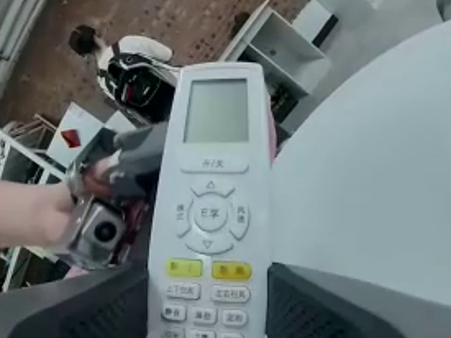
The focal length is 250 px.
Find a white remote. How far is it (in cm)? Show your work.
Pixel: (210, 237)
Opposite edges: (154, 215), (269, 218)
Span in the image = √((269 - 154)² + (218 - 215)²) = 115 px
Physical span ≈ 4.7 cm
Depth = focal length · physical span / span in the image = 250 · 4.7 / 115 = 10.2 cm
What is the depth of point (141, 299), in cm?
8.7
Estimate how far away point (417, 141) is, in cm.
17.6
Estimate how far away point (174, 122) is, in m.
0.11
